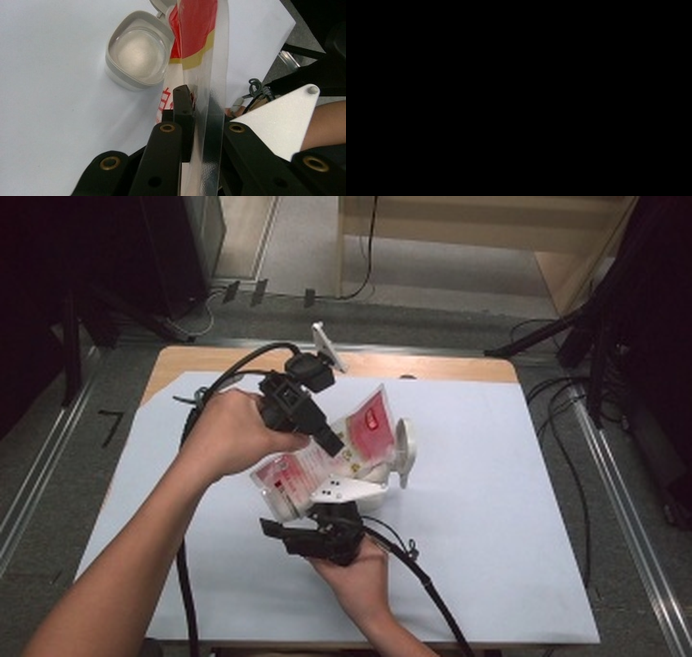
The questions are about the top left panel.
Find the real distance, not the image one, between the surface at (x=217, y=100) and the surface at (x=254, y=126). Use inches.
About 2.7 in, straight-line.

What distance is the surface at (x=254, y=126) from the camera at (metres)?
Somewhere near 0.125 m.

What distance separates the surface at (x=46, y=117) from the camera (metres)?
It's about 0.244 m away.

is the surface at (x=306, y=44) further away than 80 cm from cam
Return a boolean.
true

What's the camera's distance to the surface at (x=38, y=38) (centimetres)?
Close to 24.4 cm.

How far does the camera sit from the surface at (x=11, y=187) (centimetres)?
Approximately 22.8 cm.

